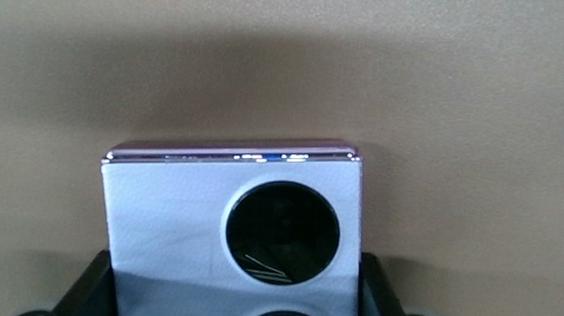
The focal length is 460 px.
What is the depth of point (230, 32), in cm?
13.2
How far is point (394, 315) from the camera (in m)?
0.12
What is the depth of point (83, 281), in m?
0.13
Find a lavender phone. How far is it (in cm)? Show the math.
Pixel: (235, 251)
Opposite edges: (111, 256), (359, 256)
Size in the image = 359 - 111 = 248 px
Physical size ≈ 7.1 cm
Depth = focal length * physical size / size in the image = 460 * 7.1 / 248 = 13.2 cm
